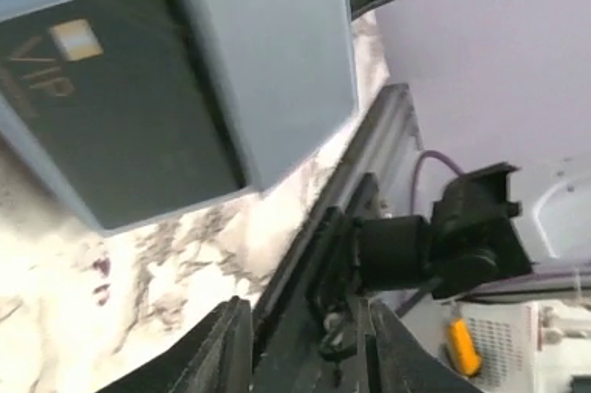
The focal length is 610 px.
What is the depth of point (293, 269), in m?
0.417
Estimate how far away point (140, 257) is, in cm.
26.9
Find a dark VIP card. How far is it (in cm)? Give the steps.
Pixel: (104, 76)
Opposite edges: (35, 135), (208, 73)
Apparent span = sqrt((208 - 35)^2 + (135 - 73)^2) = 184 px
Actual span ≈ 5.4 cm
Distance from the camera = focal length * actual span / apparent span = 610 * 5.4 / 184 = 17.9 cm
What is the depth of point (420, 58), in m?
0.723
